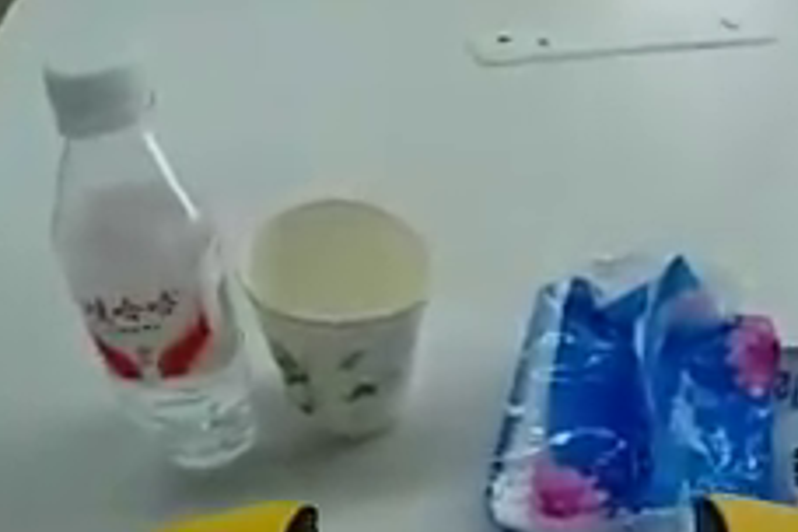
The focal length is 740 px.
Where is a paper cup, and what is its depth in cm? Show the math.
Pixel: (334, 271)
Edges: (308, 415), (354, 199)
Span in pixels = √((354 - 308)² + (415 - 199)²) = 221 px
Physical span ≈ 8.9 cm
Distance from the camera = focal length · physical span / span in pixels = 740 · 8.9 / 221 = 29.8 cm
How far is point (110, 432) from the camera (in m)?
0.279
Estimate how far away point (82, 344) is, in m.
0.317
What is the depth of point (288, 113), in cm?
50.1
